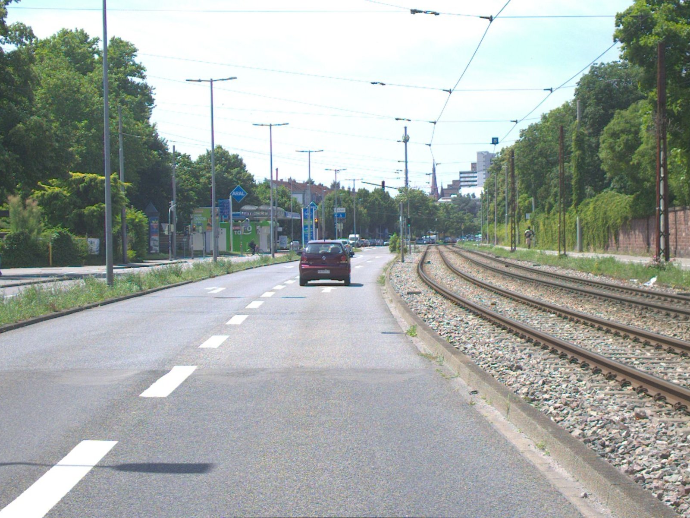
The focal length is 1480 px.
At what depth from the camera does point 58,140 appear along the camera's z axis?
70.5 metres

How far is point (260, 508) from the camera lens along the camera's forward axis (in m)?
8.46

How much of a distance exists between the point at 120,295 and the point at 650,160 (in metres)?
42.8

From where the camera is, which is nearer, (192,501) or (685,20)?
(192,501)

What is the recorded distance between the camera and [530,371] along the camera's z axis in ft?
51.8

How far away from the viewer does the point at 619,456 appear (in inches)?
387

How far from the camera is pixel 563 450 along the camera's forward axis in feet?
32.8

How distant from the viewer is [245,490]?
9005mm

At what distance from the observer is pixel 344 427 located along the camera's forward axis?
40.0 feet

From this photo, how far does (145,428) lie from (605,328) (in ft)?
41.3

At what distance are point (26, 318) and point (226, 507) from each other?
57.1 feet

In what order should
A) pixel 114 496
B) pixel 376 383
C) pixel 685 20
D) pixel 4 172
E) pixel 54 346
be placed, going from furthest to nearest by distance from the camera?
1. pixel 4 172
2. pixel 685 20
3. pixel 54 346
4. pixel 376 383
5. pixel 114 496

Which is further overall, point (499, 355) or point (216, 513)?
point (499, 355)

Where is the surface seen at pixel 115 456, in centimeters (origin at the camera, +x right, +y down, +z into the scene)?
(-162, 139, 1042)

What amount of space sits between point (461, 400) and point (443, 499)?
5.45 meters

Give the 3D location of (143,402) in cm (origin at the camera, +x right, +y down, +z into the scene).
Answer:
(-188, 133, 1378)

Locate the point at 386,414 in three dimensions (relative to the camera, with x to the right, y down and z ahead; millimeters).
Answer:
(369, 1381, 13241)

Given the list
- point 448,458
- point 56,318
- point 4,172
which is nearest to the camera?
point 448,458

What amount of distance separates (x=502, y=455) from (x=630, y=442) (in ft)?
2.91

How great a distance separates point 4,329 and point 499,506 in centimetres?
1629

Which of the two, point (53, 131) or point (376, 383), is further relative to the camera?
point (53, 131)

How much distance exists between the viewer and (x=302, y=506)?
28.0 ft

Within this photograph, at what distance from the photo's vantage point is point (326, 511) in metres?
8.39
